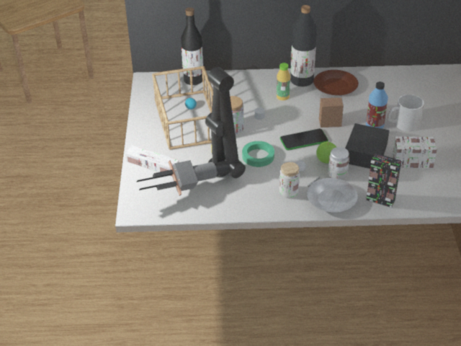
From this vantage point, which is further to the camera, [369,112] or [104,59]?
[104,59]

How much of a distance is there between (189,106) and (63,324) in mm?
1047

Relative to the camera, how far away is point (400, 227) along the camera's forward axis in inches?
141.76

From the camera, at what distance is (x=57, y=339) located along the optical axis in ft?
10.388

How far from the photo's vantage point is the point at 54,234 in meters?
3.600

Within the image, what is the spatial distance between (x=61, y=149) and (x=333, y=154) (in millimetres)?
1894

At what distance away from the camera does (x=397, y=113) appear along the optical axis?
2788mm

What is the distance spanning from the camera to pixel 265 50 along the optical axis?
3118 mm

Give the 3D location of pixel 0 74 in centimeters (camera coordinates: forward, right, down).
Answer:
(455.5, -130.4, -55.7)

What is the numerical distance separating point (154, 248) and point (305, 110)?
103.1cm

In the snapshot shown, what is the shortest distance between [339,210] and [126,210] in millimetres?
666

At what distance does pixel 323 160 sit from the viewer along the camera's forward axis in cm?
264.9

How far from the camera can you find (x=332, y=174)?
8.550 ft

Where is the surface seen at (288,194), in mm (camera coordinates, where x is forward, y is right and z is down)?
(2545, 184, 70)

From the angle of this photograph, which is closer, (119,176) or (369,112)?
(369,112)

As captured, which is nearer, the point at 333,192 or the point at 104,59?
the point at 333,192

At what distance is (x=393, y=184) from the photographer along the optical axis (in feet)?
8.056

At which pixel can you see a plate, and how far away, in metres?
(336,82), 3.022 metres
